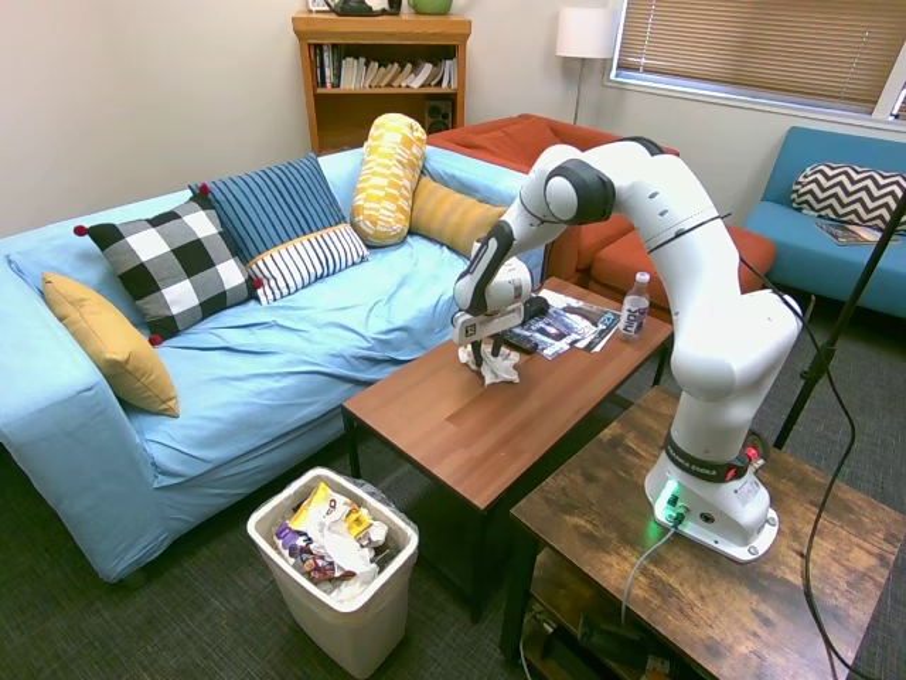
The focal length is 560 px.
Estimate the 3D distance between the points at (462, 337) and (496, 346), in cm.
13.4
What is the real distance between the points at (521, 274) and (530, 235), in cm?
18.2
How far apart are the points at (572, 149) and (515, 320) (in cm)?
54.8
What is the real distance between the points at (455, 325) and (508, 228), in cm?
35.2
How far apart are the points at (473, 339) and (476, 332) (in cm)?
1.9
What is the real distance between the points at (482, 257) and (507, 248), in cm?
7.2
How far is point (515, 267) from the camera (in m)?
1.23
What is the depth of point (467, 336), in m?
1.36
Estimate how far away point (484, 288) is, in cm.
114.9
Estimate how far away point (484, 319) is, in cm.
137.2
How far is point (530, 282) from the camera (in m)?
1.23
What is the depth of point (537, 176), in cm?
99.0
